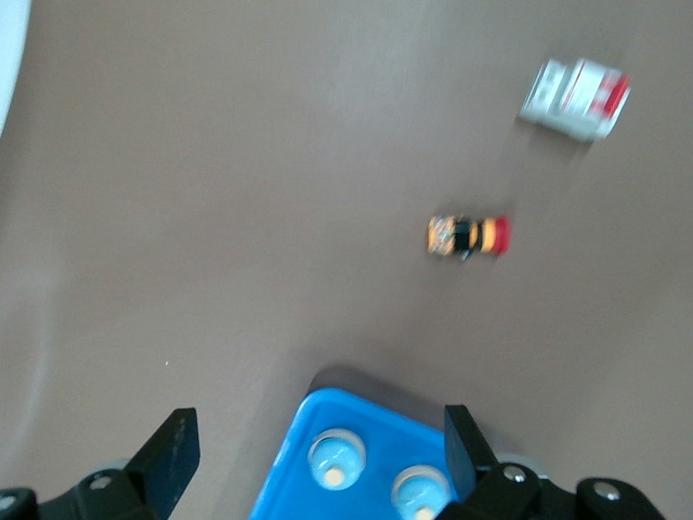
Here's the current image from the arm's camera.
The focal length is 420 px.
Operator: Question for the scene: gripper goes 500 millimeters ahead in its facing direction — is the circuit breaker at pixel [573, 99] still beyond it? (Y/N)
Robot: N
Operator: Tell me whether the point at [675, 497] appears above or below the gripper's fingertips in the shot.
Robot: below
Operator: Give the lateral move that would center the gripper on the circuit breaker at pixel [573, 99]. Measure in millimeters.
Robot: 202 right
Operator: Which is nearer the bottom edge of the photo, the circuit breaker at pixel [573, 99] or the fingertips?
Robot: the fingertips
